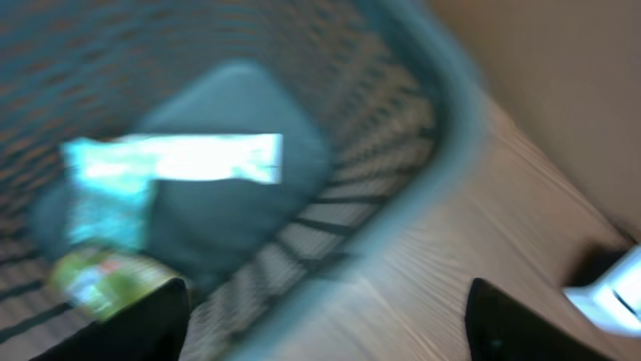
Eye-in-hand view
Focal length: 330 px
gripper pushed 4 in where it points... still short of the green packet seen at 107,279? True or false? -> true
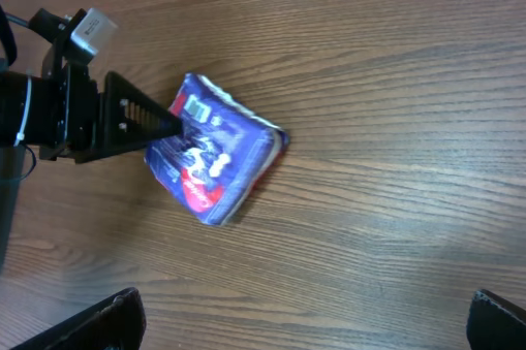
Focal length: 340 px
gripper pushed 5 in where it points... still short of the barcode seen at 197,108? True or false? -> true
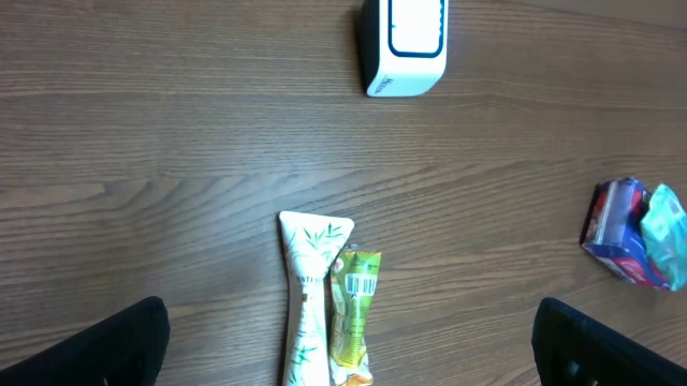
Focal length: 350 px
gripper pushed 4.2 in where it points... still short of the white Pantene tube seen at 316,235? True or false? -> true
